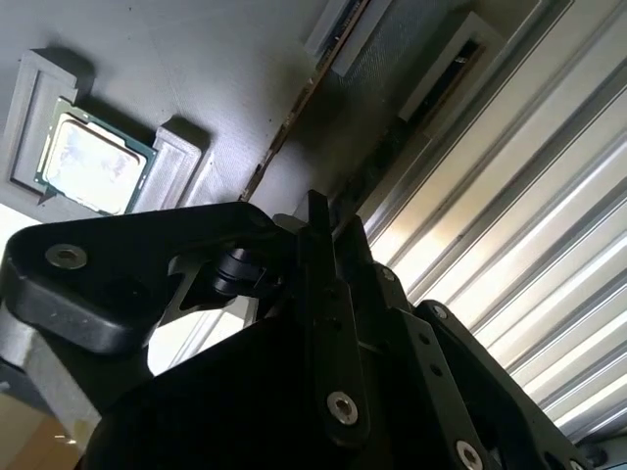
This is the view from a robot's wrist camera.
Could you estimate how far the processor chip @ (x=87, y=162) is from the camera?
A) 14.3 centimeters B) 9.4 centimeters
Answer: A) 14.3 centimeters
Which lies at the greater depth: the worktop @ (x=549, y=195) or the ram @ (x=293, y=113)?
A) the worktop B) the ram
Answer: A) the worktop
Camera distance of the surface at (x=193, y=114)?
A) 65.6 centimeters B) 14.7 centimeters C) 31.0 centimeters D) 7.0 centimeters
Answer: B) 14.7 centimeters
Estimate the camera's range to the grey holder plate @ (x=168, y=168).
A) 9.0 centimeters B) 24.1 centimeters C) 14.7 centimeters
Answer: C) 14.7 centimeters
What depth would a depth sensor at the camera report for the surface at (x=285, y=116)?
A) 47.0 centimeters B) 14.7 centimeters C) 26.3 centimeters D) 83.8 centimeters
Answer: B) 14.7 centimeters
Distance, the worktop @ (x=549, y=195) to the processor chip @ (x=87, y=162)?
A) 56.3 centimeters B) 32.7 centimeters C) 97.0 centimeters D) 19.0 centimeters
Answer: D) 19.0 centimeters
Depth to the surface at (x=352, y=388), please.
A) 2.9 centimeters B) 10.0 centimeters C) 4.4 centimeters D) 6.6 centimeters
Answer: D) 6.6 centimeters
